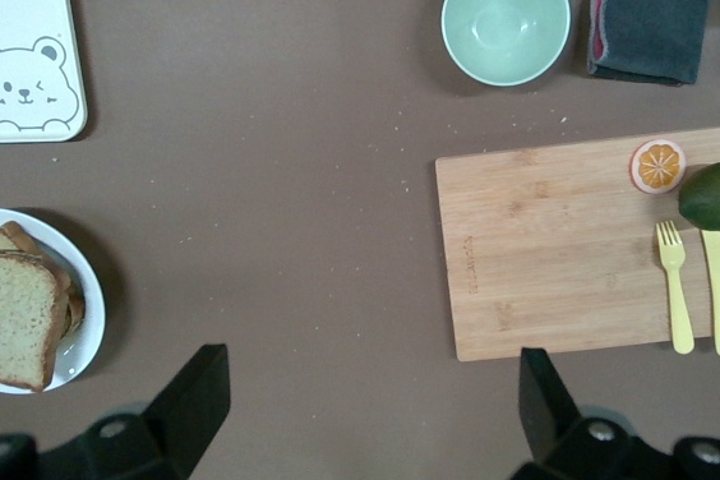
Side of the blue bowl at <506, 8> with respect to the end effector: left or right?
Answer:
right
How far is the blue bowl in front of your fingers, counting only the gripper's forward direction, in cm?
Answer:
35.4 centimetres
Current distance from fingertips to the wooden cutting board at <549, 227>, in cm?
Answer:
40.6 centimetres
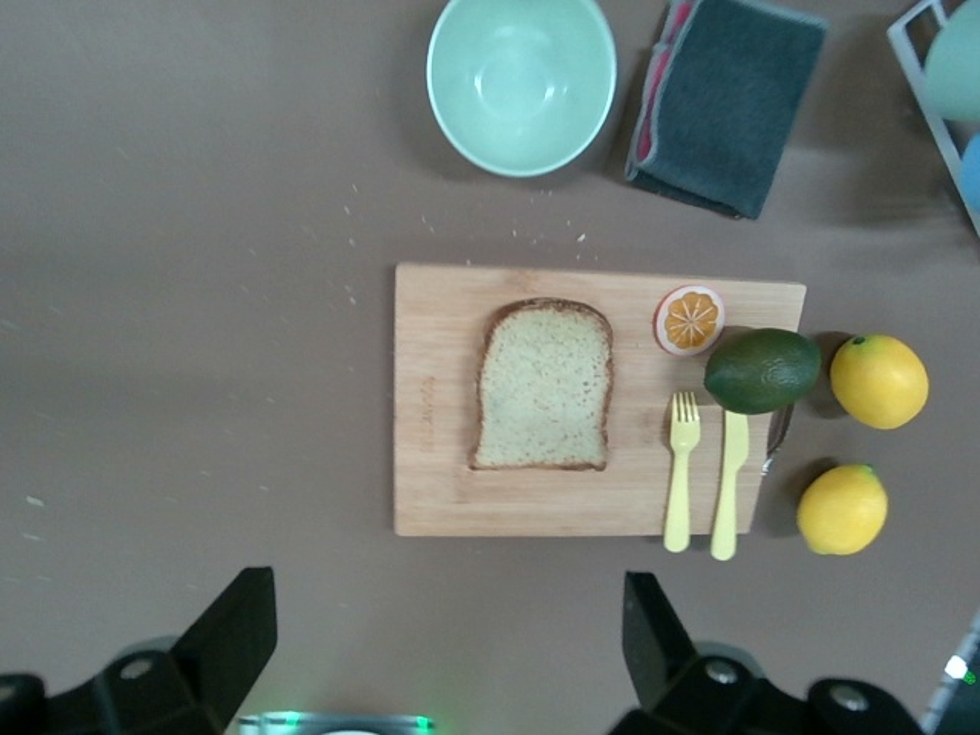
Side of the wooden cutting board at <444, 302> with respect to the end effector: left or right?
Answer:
left
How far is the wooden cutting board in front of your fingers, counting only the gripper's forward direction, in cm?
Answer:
30.3 centimetres
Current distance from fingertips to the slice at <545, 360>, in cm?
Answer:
31.6 centimetres
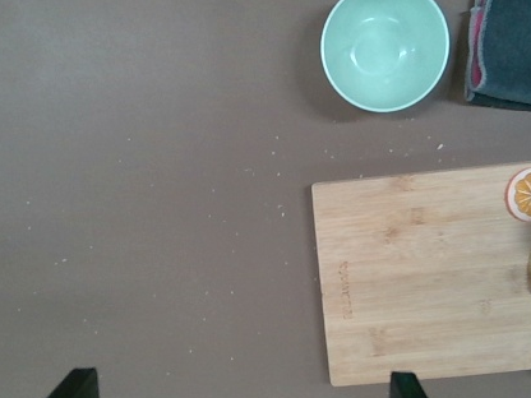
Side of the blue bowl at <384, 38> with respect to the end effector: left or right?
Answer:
right
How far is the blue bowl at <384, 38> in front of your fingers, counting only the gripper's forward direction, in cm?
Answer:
35.6 centimetres
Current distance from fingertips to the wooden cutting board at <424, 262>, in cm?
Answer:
41.1 centimetres
